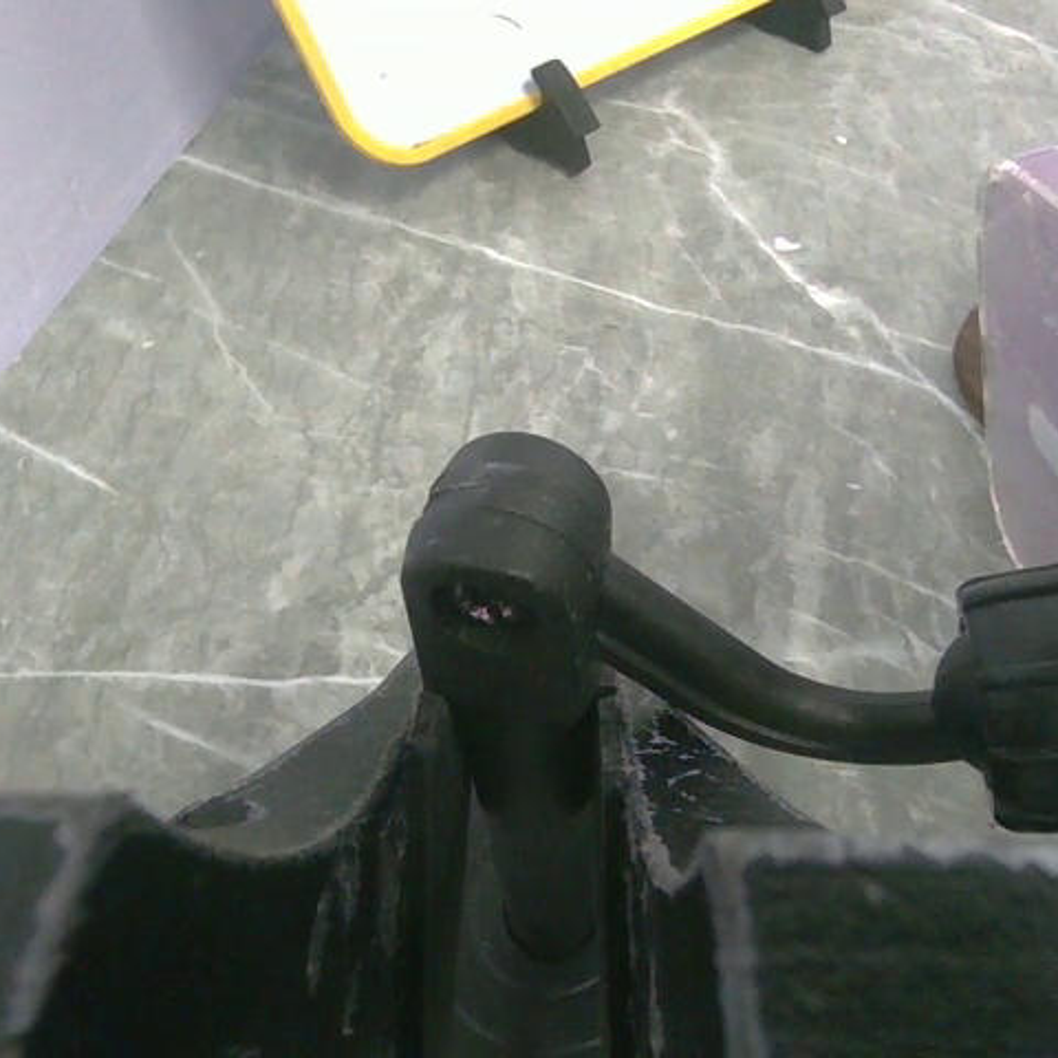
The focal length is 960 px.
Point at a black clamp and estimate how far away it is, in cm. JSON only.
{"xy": [545, 133], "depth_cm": 37.6}
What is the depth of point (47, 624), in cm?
26.0
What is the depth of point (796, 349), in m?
0.32
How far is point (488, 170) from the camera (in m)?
0.38
